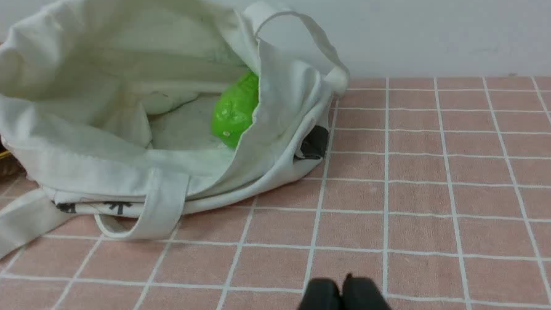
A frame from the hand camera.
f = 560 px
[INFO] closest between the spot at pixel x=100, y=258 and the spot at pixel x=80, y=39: spot at pixel x=100, y=258
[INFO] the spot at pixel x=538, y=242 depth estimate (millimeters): 353
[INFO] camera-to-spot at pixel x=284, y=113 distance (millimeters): 388
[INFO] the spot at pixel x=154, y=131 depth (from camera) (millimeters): 480
